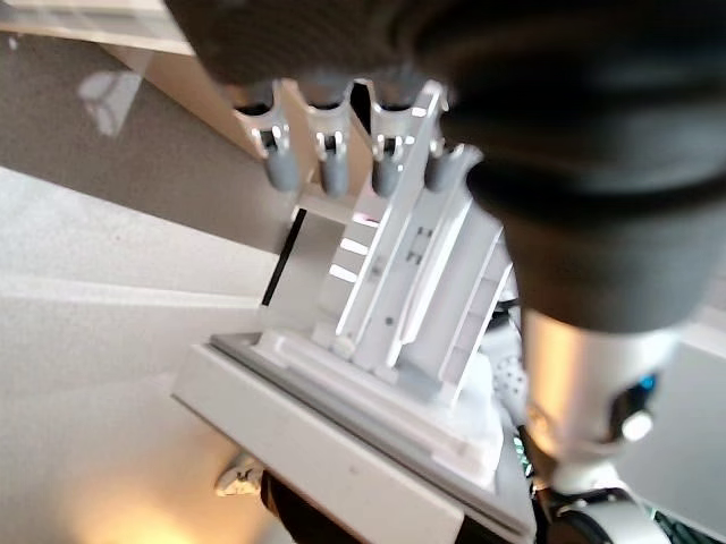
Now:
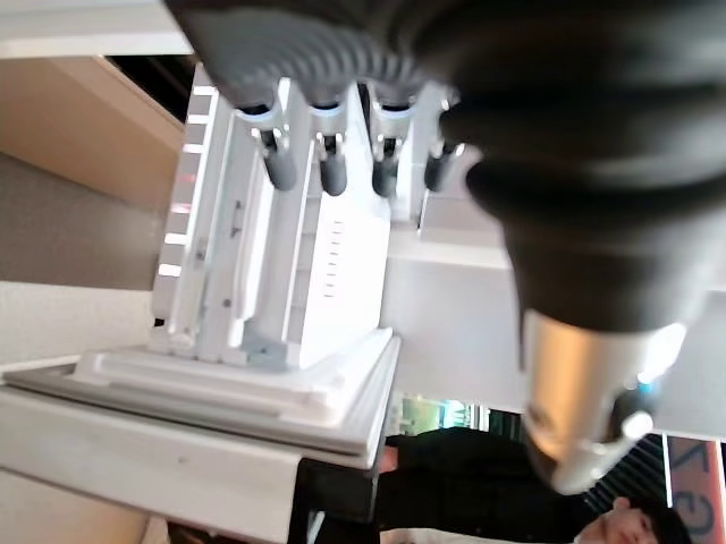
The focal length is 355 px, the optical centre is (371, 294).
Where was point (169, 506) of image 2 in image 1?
[337, 509]
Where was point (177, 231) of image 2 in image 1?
[356, 240]
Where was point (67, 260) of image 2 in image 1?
[222, 213]
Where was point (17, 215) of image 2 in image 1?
[197, 168]
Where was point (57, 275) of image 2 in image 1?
[212, 225]
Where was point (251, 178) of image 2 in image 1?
[444, 209]
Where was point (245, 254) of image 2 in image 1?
[420, 282]
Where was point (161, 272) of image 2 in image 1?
[333, 272]
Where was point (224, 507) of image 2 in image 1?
[383, 528]
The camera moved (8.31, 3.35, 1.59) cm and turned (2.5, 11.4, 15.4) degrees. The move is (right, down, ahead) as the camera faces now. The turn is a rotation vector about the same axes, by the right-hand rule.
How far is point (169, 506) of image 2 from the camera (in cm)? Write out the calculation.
In image 1: (337, 509)
Lens distortion: small
Without the rotation = (337, 509) rotated by (-2.5, -11.4, -15.4) degrees = (327, 547)
Shift in x = 327 - 169 = 158 px
Pixels from centre = 327 - 371 = -44 px
Depth = (focal length · move right - pixels from centre · move ahead) / shift = (355 · 8.31 - (-44) · 1.59) / 158 = (2950.05 - (-69.96)) / 158 = 3020.01 / 158 = 19.1 cm
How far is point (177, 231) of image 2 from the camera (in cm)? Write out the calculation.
In image 1: (356, 240)
Lens distortion: small
Without the rotation = (356, 240) rotated by (-2.5, -11.4, -15.4) degrees = (273, 270)
Shift in x = 273 - 177 = 96 px
Pixels from centre = 273 - 371 = -98 px
Depth = (focal length · move right - pixels from centre · move ahead) / shift = (355 · 8.31 - (-98) · 1.59) / 96 = (2950.05 - (-155.82)) / 96 = 3105.87 / 96 = 32.4 cm
